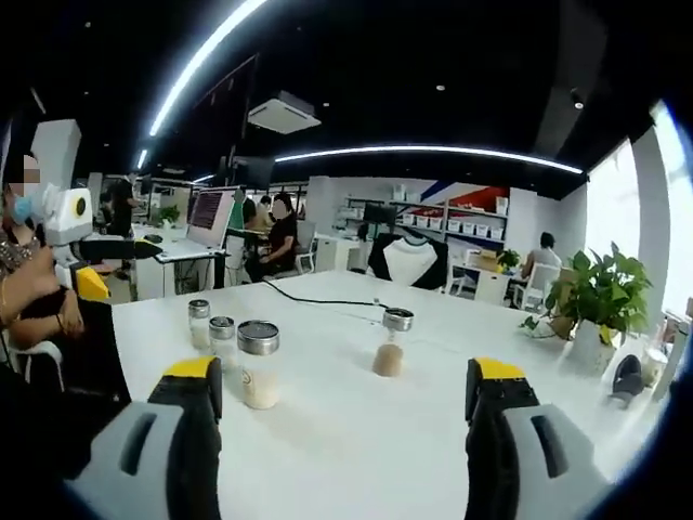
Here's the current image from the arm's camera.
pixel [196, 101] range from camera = 222.4 cm
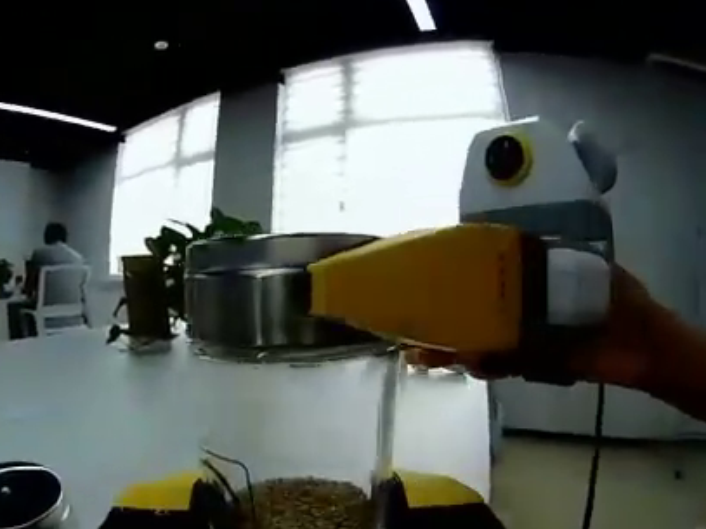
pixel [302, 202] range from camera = 268.2 cm
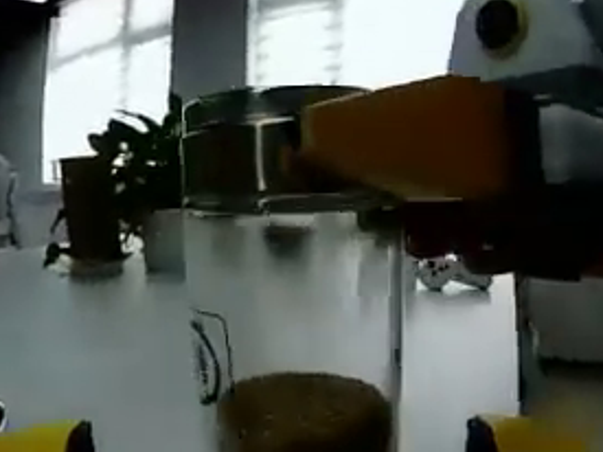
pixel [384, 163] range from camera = 7.8 cm
